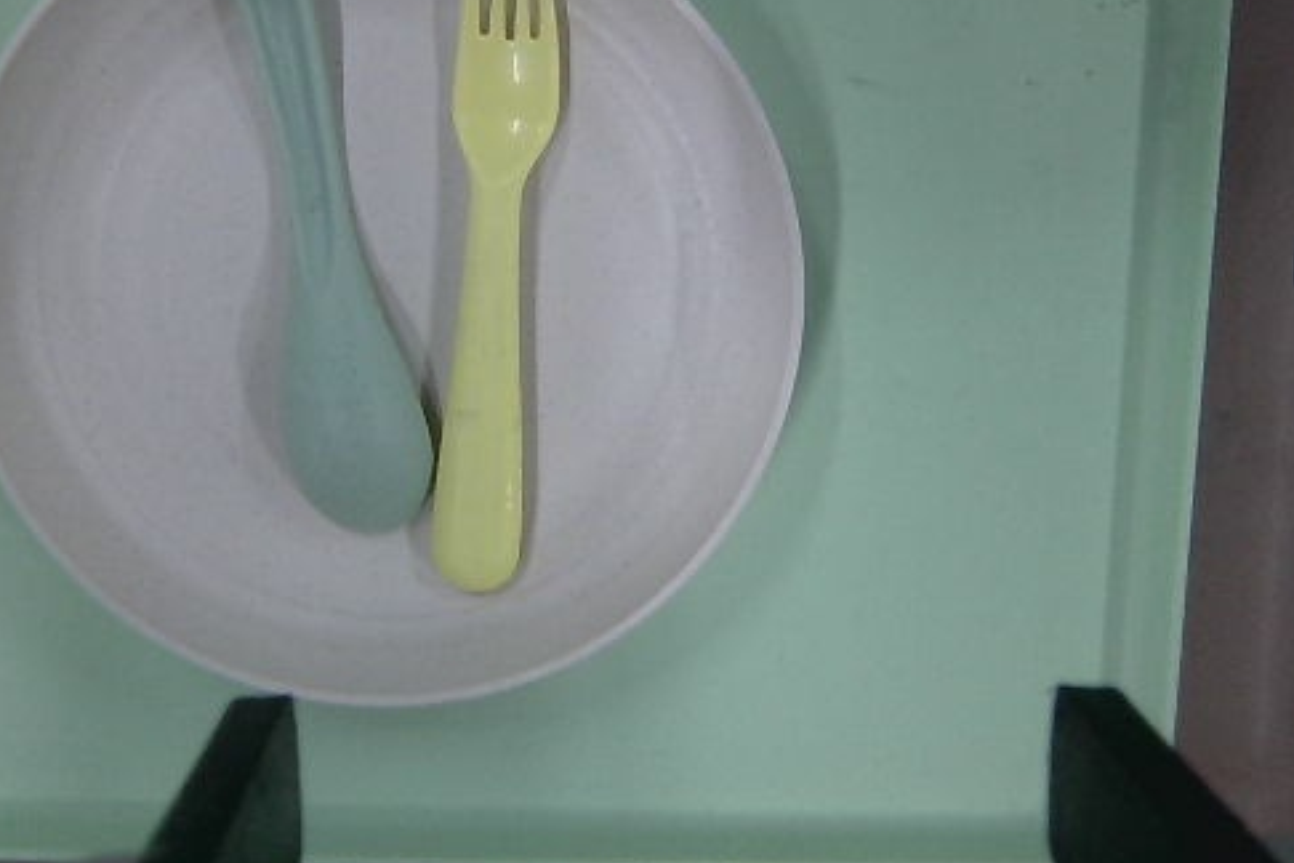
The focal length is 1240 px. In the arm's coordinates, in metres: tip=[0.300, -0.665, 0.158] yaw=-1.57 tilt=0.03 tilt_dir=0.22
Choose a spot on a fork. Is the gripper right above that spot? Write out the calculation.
Fork: at (507, 65)
Where the gripper would land: (633, 468)
Error right in the picture ≈ -0.028 m
Error up in the picture ≈ 0.099 m
Picture right, in the arm's axes = (cos(yaw), sin(yaw)) = (cos(-1.57), sin(-1.57)) = (0.001, -1.000)
Picture up, in the arm's axes = (-sin(yaw), cos(yaw)) = (1.000, 0.001)
Move = error right × picture right + error up × picture up = -0.028 × (0.001, -1.000) + 0.099 × (1.000, 0.001) = (0.099, 0.028) m
Target = tip + move = (0.300, -0.665) + (0.099, 0.028) = (0.399, -0.637) m
Length of the move = √(0.099² + 0.028²) = 0.103 m
Lined up (within 0.02 m)? 0.103 ≥ 0.02, so no
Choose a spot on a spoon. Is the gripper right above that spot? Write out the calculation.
Spoon: at (360, 448)
Where the gripper would land: (633, 468)
Error right in the picture ≈ -0.067 m
Error up in the picture ≈ 0.007 m
Picture right, in the arm's axes = (cos(yaw), sin(yaw)) = (cos(-1.57), sin(-1.57)) = (0.001, -1.000)
Picture up, in the arm's axes = (-sin(yaw), cos(yaw)) = (1.000, 0.001)
Move = error right × picture right + error up × picture up = -0.067 × (0.001, -1.000) + 0.007 × (1.000, 0.001) = (0.007, 0.067) m
Target = tip + move = (0.300, -0.665) + (0.007, 0.067) = (0.307, -0.598) m
Length of the move = √(0.007² + 0.067²) = 0.067 m
Lined up (within 0.02 m)? 0.067 ≥ 0.02, so no
